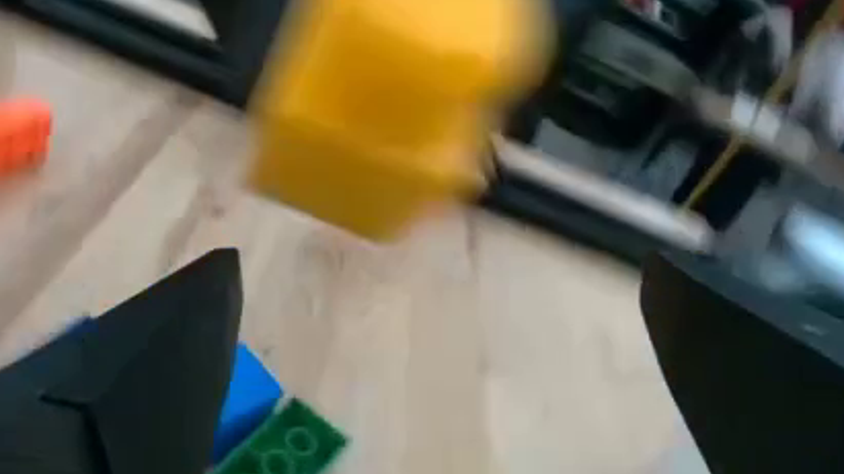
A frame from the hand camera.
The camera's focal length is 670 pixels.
[request] Are the gripper fingertips closer than 0.9 inches to the yellow block @ (399, 68)?
[reply] no
